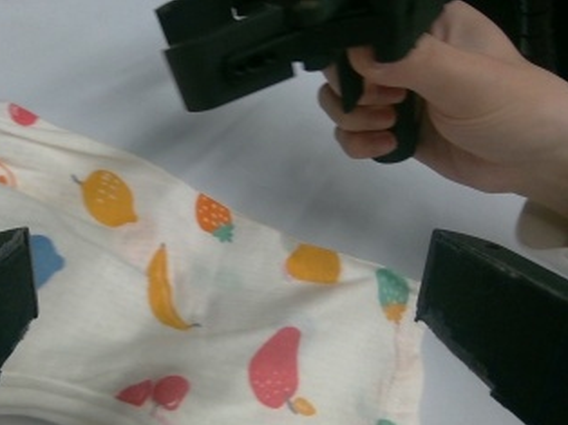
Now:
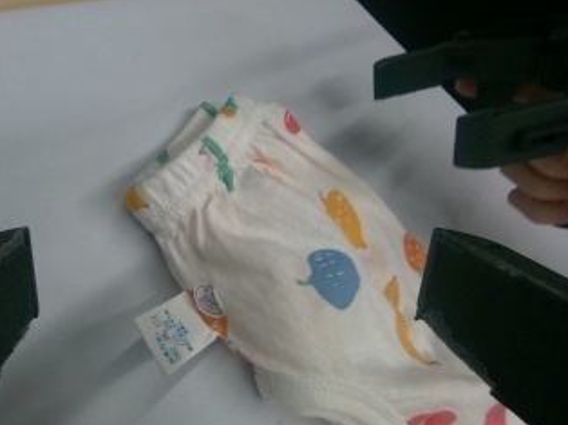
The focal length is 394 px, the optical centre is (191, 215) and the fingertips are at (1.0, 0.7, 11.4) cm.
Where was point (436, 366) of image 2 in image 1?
[195, 328]
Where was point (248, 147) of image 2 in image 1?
out of view
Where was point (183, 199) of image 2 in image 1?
out of view
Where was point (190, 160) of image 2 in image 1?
out of view
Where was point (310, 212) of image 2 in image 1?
[7, 204]
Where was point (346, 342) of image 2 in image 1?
[41, 329]
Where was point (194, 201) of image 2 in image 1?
out of view
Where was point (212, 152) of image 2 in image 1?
out of view
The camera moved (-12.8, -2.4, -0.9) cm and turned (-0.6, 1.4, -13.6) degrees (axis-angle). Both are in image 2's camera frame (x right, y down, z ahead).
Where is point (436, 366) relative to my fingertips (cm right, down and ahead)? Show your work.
In image 1: (195, 328)
Lens distortion: small
Corrected for the turn = (195, 328) rotated by (0.6, -1.4, 13.6) degrees = (159, 320)
Disparity in x = 159 - 436 = -277 px
Pixels from centre = 159 - 191 = -32 px
Depth = (focal length × move right - pixels from centre × move ahead) / disparity = (394 × (-12.8) - (-32) × (-0.9)) / (-277) = (-5043.2 - 28.8) / (-277) = -5072 / (-277) = 18.3 cm
Right of the camera = (x - centre x) × depth / focal length = (436 - 191) × 18.3 / 394 = 11.4 cm
Down from the camera = (y - centre y) × depth / focal length = (366 - 215) × 18.3 / 394 = 7.0 cm
Offset = (right, down, depth) - fingertips = (11.4, 7.0, 18.3) - (1.0, 0.7, 11.4) = (10.4, 6.3, 6.9) cm
Would closing now pinch that exact spot? no
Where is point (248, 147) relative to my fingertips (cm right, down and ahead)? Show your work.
In image 1: out of view, so can't triangulate
Estimated depth ≈ 18.8 cm
Right of the camera = (x - centre x) × depth / focal length = (248 - 191) × 18.8 / 394 = 2.7 cm
Down from the camera = (y - centre y) × depth / focal length = (147 - 215) × 18.8 / 394 = -3.2 cm
Offset = (right, down, depth) - fingertips = (2.7, -3.2, 18.8) - (1.0, 0.7, 11.4) = (1.7, -3.9, 7.4) cm
Would closing now pinch that exact spot? no
